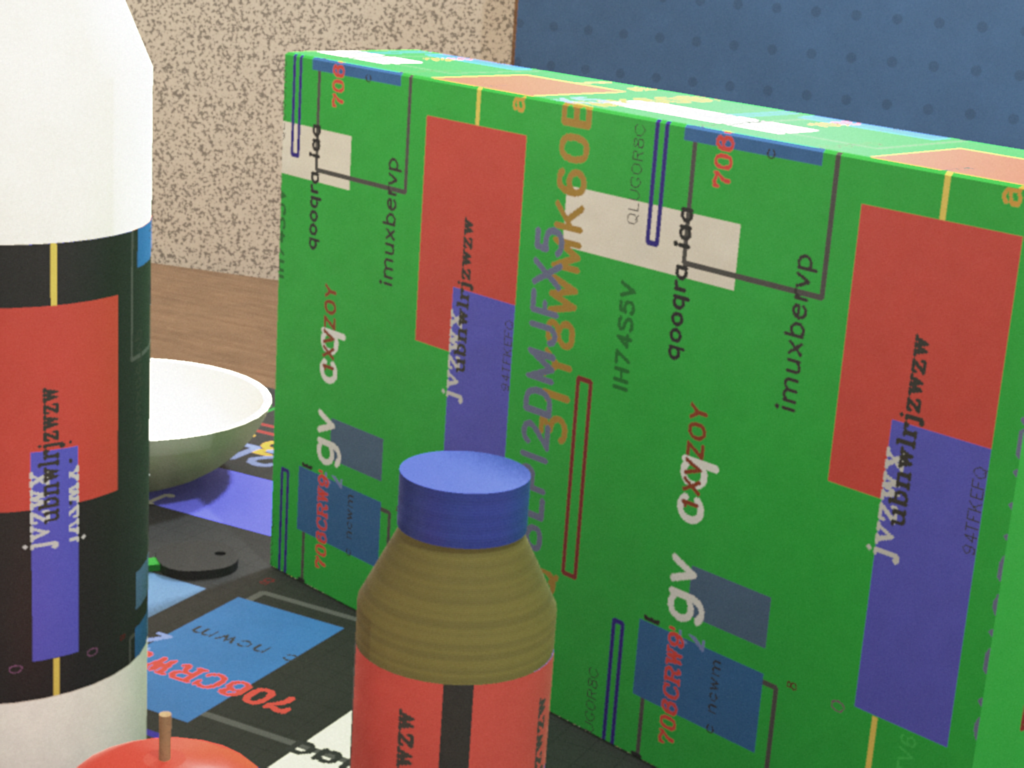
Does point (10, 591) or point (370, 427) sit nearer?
point (10, 591)

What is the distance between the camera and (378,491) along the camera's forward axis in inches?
21.74

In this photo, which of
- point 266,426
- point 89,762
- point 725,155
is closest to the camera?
point 89,762

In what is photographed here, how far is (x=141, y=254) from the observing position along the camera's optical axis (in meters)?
0.41

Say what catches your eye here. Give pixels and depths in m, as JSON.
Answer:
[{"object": "key", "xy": [194, 560], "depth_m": 0.595}]

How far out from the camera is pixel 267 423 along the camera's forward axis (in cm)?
76.1

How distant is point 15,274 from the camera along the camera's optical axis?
380 mm

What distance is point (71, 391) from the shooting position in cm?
39.5

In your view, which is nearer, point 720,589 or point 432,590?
point 432,590

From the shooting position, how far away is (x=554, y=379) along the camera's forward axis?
0.49 metres

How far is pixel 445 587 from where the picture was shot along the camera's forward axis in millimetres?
382

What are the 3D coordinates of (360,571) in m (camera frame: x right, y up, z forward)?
(-0.050, -0.061, 0.565)

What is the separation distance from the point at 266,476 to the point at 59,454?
0.30 metres

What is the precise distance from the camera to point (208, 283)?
4011mm

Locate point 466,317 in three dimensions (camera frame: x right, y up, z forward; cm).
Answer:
(-1.3, 2.0, 51.0)

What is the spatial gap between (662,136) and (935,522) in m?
0.12

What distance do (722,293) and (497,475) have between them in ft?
0.28
